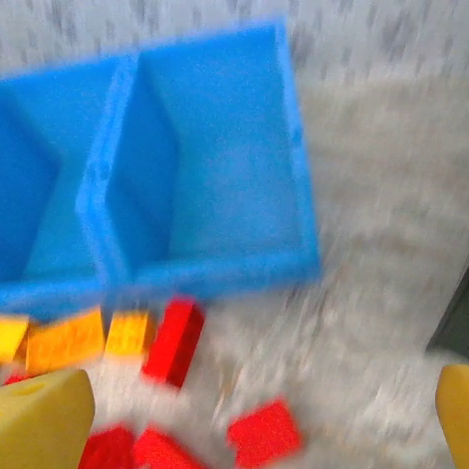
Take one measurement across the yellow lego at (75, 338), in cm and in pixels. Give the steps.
Actual span ~ 6.5 cm
Opposite edges: (26, 357), (103, 329)
Span in the image = sqrt((103 - 26)**2 + (357 - 329)**2) = 82 px
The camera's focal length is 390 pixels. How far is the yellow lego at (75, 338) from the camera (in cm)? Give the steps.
Depth = focal length * actual span / span in the image = 390 * 6.5 / 82 = 30.9 cm
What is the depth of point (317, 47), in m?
0.469
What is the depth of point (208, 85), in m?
0.401
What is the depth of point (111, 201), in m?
0.277
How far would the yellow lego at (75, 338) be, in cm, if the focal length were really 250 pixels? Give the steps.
Depth = focal length * actual span / span in the image = 250 * 6.5 / 82 = 19.8 cm
